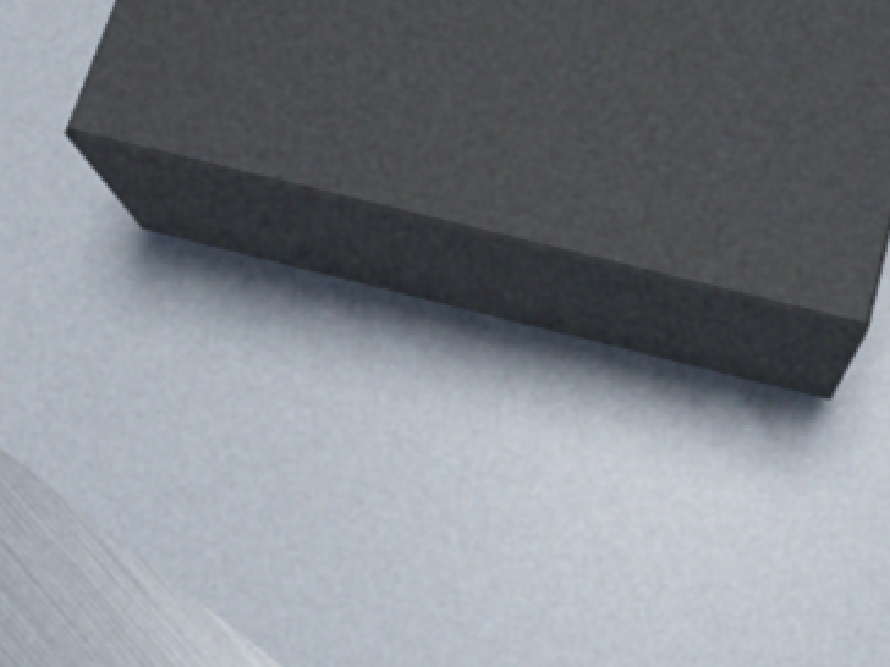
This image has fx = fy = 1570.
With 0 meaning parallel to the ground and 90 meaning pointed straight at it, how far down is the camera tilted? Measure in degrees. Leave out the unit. 72
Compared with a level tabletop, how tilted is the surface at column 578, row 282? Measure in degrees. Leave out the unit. 90
